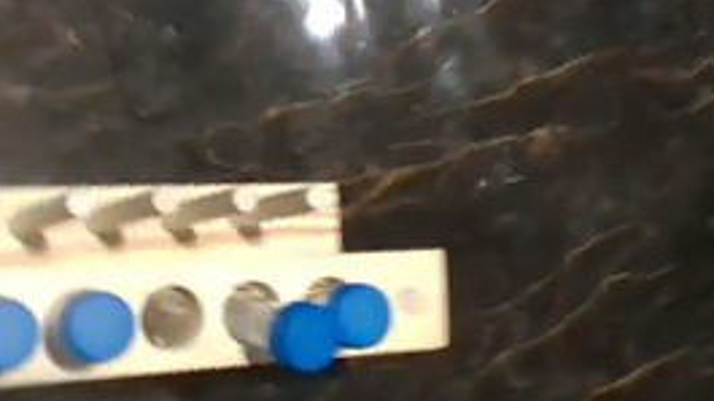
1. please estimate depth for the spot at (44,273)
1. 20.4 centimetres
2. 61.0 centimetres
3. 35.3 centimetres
3
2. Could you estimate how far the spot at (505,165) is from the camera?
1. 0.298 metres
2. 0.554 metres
2
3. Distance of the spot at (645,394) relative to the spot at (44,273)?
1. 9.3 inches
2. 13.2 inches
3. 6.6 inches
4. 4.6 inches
2
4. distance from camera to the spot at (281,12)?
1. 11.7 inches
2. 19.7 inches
2
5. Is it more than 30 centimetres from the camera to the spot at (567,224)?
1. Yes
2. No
1
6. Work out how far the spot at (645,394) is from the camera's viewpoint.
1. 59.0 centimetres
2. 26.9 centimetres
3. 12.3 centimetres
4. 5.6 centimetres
1
